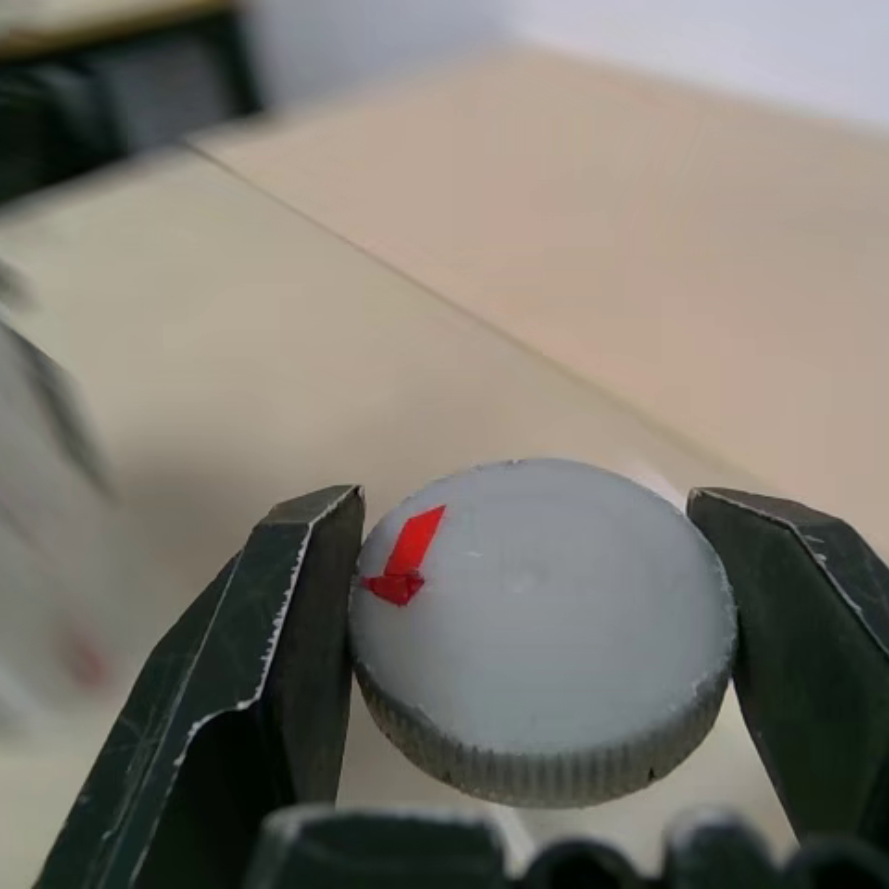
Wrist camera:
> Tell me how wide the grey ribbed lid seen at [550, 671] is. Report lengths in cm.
4.3
